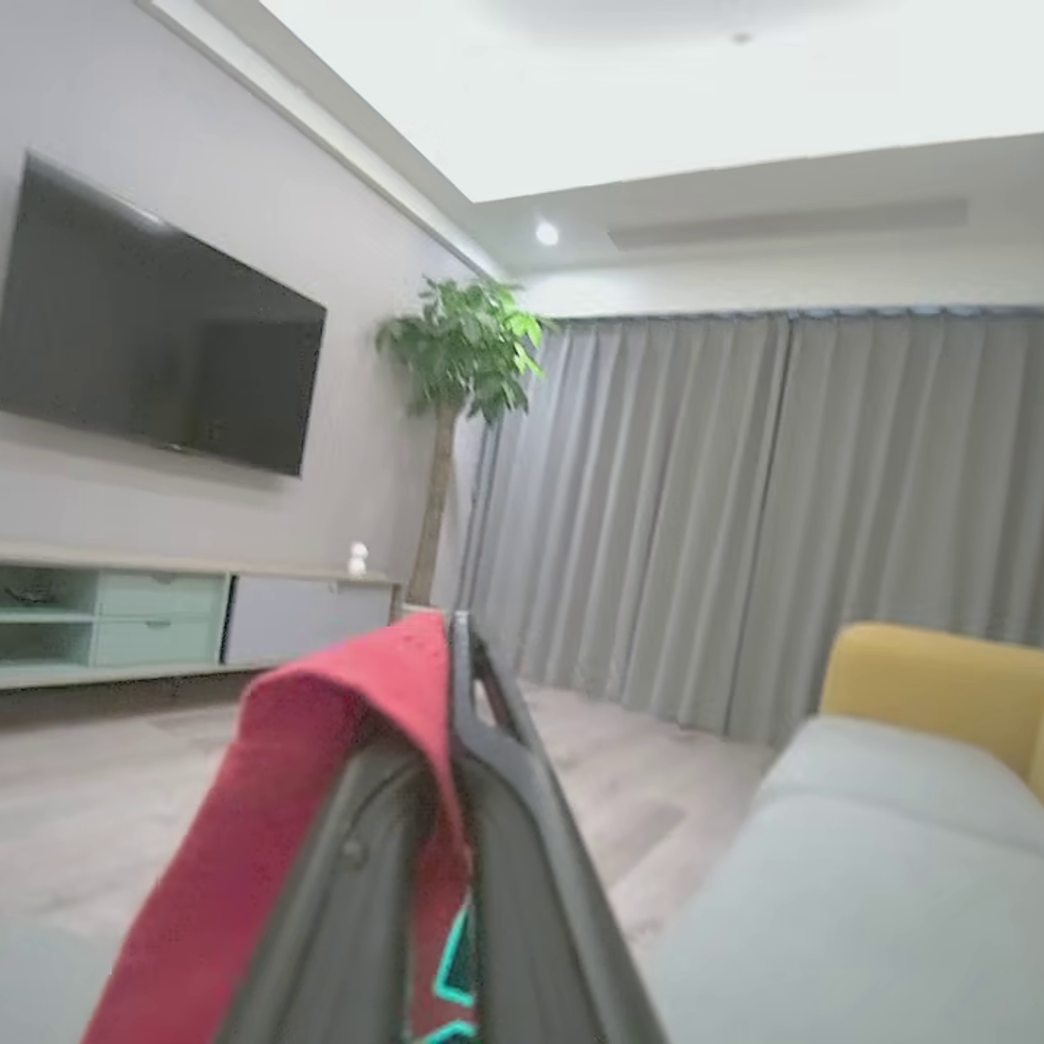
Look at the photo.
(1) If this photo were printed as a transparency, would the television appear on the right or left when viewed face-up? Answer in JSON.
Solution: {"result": "left"}
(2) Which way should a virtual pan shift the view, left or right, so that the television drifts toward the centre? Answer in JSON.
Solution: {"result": "left"}
